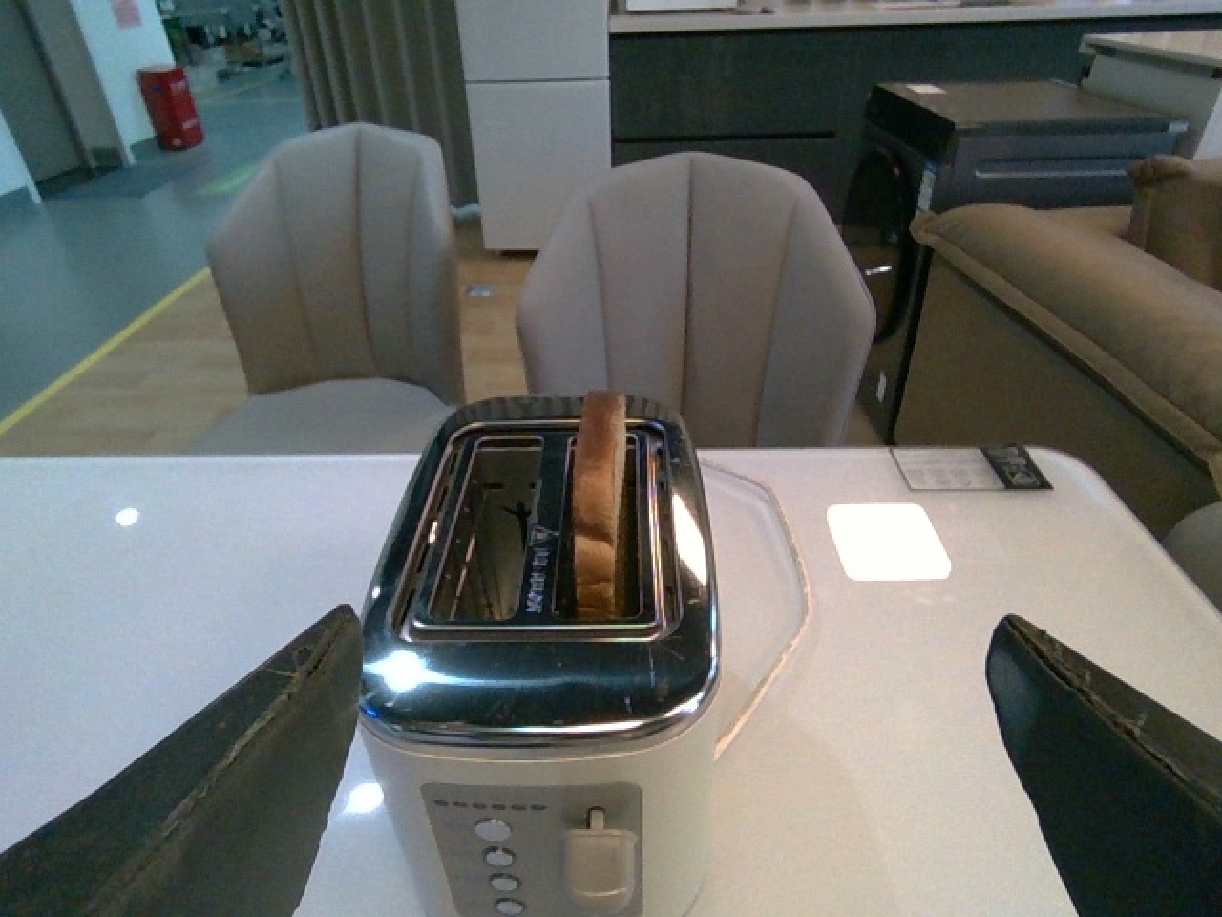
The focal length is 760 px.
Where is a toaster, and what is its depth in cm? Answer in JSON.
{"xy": [547, 763], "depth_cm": 27.4}
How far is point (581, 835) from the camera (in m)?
0.29
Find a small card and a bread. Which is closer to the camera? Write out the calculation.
Small card: at (974, 467), depth ≈ 72.8 cm
Bread: at (604, 497), depth ≈ 33.0 cm
Depths: 33.0 < 72.8
Answer: bread
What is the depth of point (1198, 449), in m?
0.97
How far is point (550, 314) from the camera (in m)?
1.03
